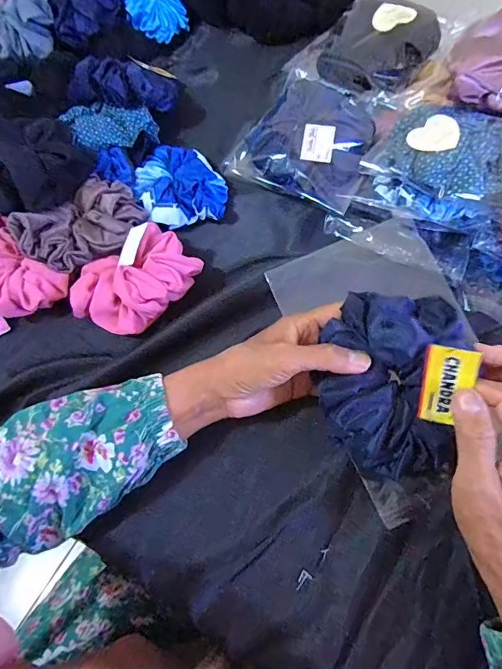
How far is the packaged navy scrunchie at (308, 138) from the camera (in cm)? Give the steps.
Edge pixels: (234, 148), (356, 191)
Actual size ≈ 14.0 cm
Size in pixels = √((356 − 234)² + (191 − 148)²) = 129 px
Focal length ≈ 430 px
Distance = focal length × actual size ÷ size in pixels = 430 × 14.0 ÷ 129 = 46.7 cm
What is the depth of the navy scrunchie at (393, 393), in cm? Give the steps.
Edge pixels: (393, 296), (393, 480)
Actual size ≈ 13.3 cm
Size in pixels = 480 − 296 = 184 px
Distance = focal length × actual size ÷ size in pixels = 430 × 13.3 ÷ 184 = 31.1 cm
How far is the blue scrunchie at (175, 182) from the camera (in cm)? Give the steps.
Edge pixels: (133, 188), (228, 188)
Actual size ≈ 10.5 cm
Size in pixels = 228 − 133 = 95 px
Distance = focal length × actual size ÷ size in pixels = 430 × 10.5 ÷ 95 = 47.5 cm
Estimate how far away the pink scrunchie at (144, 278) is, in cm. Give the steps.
Edge pixels: (77, 317), (174, 232)
Actual size ≈ 12.4 cm
Size in pixels = √((174 − 77)² + (317 − 232)²) = 129 px
Distance = focal length × actual size ÷ size in pixels = 430 × 12.4 ÷ 129 = 41.3 cm
